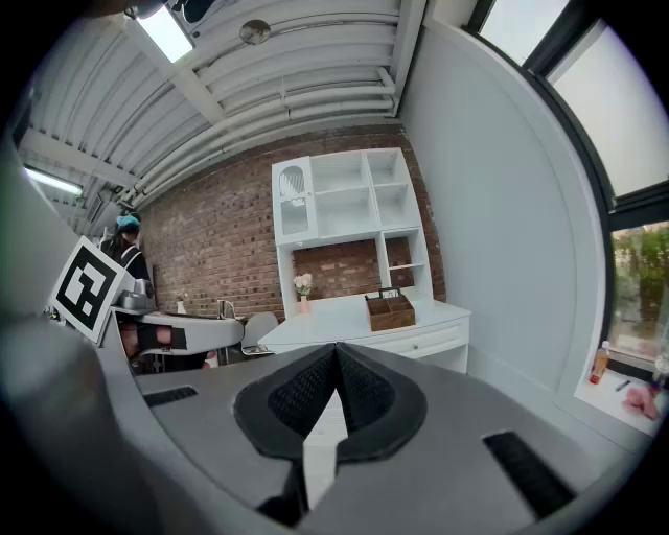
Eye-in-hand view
> Could you tell me whether the container would fit into a gap 30cm wide? Answer yes or no.
Yes.
> Camera distance of the container?
66.1cm.
